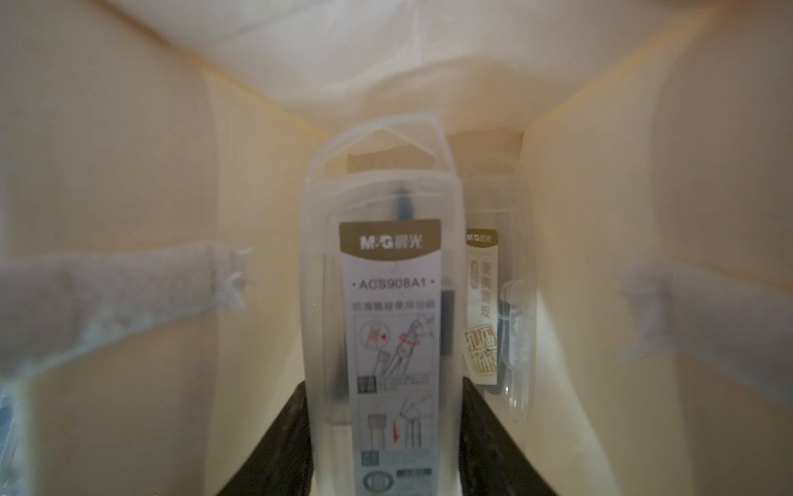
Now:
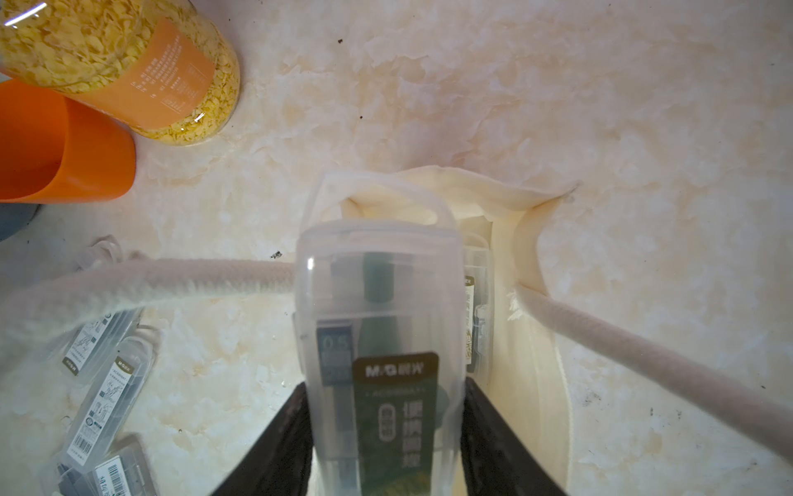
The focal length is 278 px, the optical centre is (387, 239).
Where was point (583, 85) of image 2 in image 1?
out of view
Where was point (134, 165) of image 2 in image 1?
out of view
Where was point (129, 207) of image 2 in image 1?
out of view
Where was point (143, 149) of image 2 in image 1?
out of view
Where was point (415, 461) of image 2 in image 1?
moved
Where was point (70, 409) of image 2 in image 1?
out of view
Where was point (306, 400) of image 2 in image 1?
on the gripper
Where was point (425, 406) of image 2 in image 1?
moved
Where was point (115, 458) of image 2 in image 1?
out of view
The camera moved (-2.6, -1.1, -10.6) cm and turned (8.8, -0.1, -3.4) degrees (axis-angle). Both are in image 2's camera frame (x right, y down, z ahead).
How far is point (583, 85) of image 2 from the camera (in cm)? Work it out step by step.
Match in image 1: out of view, so can't triangulate
Estimated depth: about 28.3 cm
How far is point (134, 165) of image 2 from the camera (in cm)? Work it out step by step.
Match in image 1: out of view, so can't triangulate
Estimated depth: about 32.8 cm
